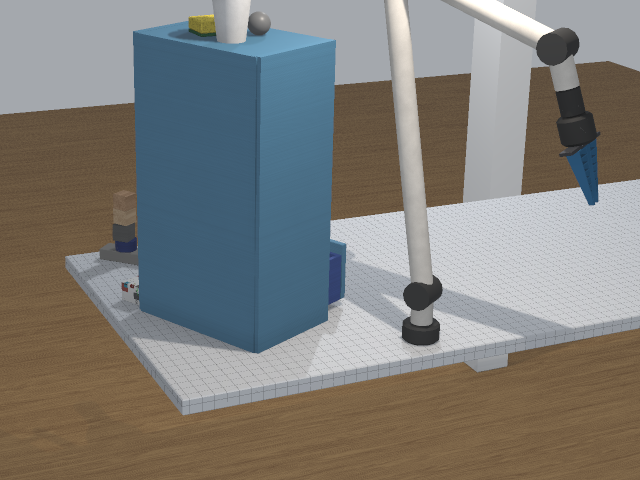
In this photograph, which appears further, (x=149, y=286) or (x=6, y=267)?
(x=6, y=267)

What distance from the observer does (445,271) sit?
2.84 metres

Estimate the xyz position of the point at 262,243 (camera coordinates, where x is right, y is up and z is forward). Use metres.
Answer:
(-0.102, -0.006, 2.362)

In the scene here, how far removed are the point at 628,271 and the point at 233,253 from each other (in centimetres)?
94.1

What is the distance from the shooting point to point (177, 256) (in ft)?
8.18

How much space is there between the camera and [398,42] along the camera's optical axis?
233.1cm

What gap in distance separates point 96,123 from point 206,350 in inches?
181.49

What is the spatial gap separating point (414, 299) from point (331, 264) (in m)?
0.21

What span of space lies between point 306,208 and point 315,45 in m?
0.30

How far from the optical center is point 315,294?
2525mm

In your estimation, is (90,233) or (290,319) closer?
(290,319)

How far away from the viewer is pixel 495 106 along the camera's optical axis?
12.856 ft

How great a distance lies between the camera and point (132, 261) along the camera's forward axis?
282.7cm

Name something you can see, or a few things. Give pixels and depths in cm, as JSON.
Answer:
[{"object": "block", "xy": [123, 232], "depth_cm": 281.3}]

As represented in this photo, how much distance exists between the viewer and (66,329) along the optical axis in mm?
4448

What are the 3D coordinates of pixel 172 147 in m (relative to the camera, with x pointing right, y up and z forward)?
(-0.268, 0.168, 2.426)

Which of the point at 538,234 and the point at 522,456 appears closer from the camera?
the point at 538,234

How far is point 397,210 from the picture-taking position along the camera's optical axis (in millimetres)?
5689
